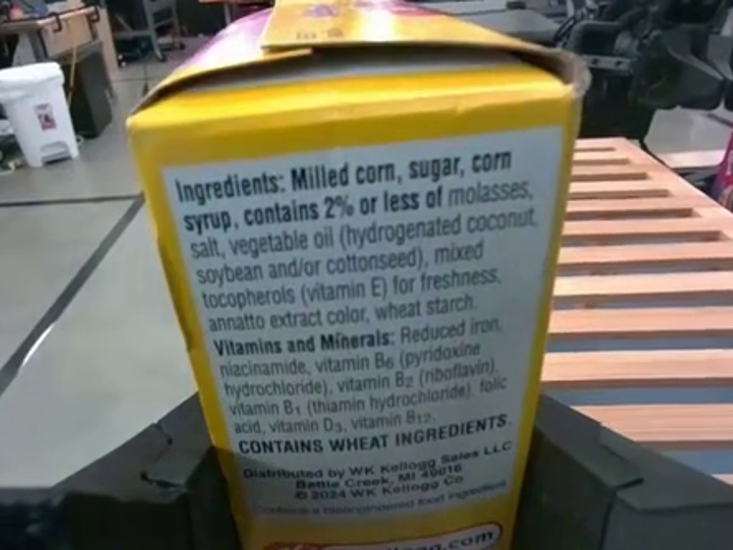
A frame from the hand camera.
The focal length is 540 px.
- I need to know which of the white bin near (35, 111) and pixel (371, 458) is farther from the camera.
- That would be the white bin near (35, 111).
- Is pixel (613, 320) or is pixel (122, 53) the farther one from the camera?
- Pixel (122, 53).
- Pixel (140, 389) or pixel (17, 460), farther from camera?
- pixel (140, 389)
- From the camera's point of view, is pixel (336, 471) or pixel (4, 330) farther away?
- Farther: pixel (4, 330)
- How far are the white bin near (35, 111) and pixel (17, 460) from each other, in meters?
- Best guess: 2.64 metres.
